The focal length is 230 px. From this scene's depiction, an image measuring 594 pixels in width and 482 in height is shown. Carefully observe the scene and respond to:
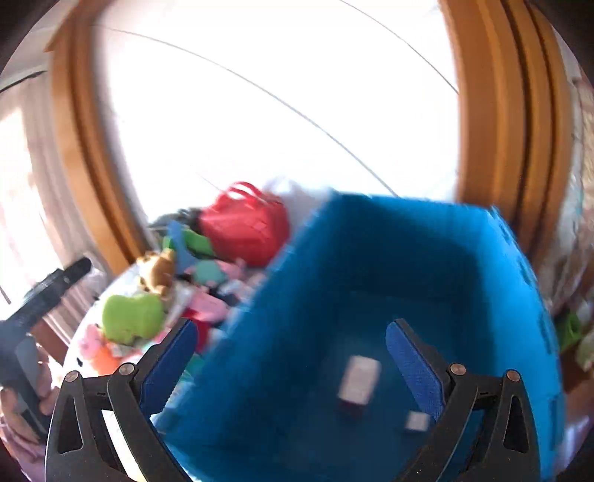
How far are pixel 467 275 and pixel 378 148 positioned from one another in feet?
1.48

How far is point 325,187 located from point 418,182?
320 millimetres

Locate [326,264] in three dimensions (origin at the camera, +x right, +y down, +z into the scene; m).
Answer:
(0.064, 0.022, 0.440)

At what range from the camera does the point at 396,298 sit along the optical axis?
0.56 metres

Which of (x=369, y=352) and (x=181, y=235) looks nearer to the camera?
(x=369, y=352)

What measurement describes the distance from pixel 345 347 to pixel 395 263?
233mm

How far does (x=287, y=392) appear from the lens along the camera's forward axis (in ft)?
1.13

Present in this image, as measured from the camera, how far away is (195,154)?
76.7 centimetres

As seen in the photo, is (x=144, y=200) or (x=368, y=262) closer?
(x=368, y=262)

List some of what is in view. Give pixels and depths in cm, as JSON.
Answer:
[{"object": "blue bin", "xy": [371, 278], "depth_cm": 56.9}, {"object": "white box", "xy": [358, 378], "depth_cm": 31.1}]

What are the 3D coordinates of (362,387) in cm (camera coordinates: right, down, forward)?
(10.6, 20.5, 29.7)

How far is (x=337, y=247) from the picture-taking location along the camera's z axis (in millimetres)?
487

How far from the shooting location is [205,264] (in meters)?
0.66

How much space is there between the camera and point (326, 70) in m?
0.51

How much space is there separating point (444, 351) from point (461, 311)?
0.12 metres

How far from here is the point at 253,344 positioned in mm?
265

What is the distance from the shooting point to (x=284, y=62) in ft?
1.69

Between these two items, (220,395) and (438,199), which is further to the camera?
(438,199)
